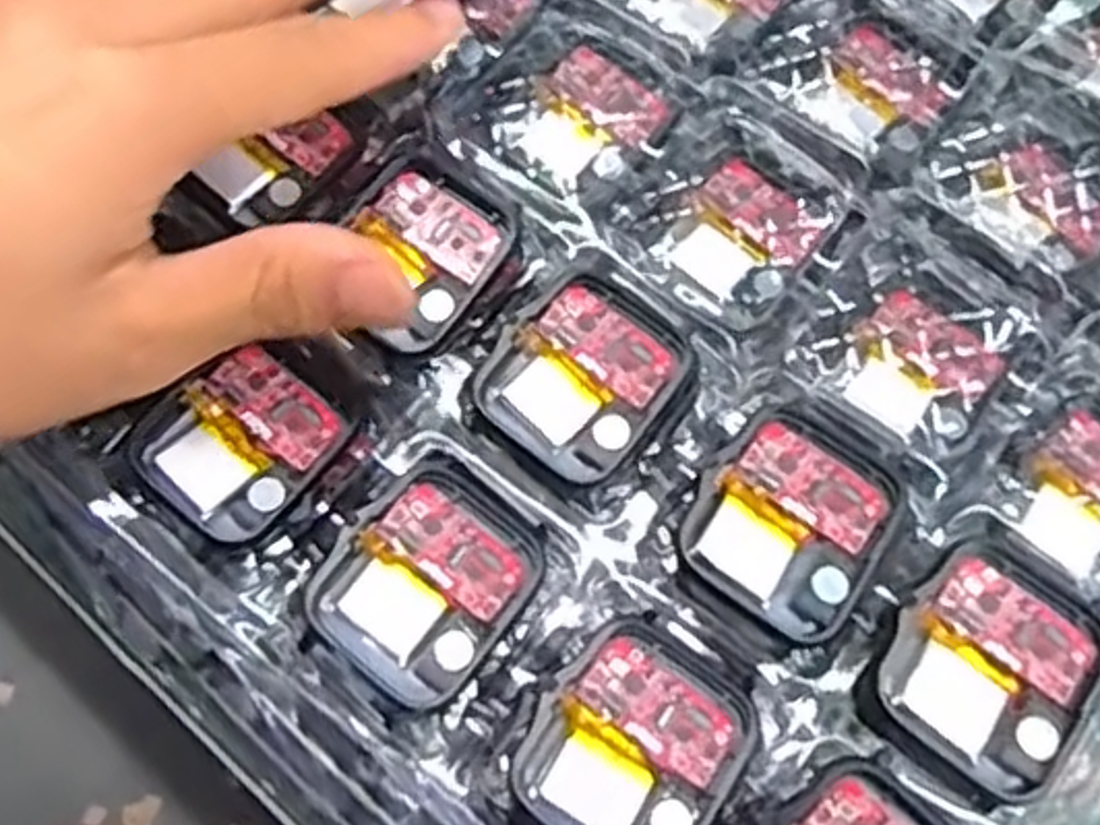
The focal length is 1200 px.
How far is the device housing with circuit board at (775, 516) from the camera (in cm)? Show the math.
Endpoints: (705, 480), (864, 582)
Real size ≈ 3.9 cm
Size in pixels = √((864 - 705)² + (582 - 480)²) = 189 px
Distance from the camera = focal length × real size / size in pixels = 1200 × 3.9 / 189 = 24.8 cm
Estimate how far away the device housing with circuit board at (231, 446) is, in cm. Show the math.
Endpoints: (299, 374), (175, 511)
Real size ≈ 4.0 cm
Size in pixels = √((299 - 175)² + (511 - 374)²) = 185 px
Distance from the camera = focal length × real size / size in pixels = 1200 × 4.0 / 185 = 25.9 cm
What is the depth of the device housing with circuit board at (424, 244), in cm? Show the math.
Endpoints: (485, 206), (381, 345)
Real size ≈ 4.1 cm
Size in pixels = √((485 - 381)² + (345 - 206)²) = 174 px
Distance from the camera = focal length × real size / size in pixels = 1200 × 4.1 / 174 = 28.3 cm
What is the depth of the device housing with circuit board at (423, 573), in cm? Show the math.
Endpoints: (497, 506), (359, 674)
Real size ≈ 4.4 cm
Size in pixels = √((497 - 359)² + (674 - 506)²) = 217 px
Distance from the camera = focal length × real size / size in pixels = 1200 × 4.4 / 217 = 24.3 cm
